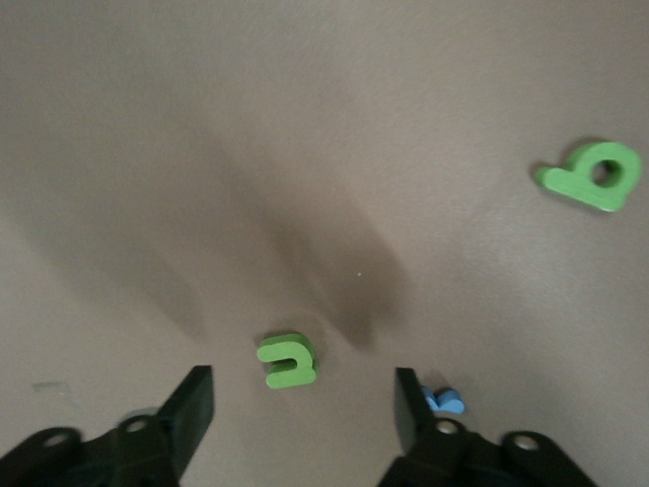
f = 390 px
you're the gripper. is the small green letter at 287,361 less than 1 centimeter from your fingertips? nope
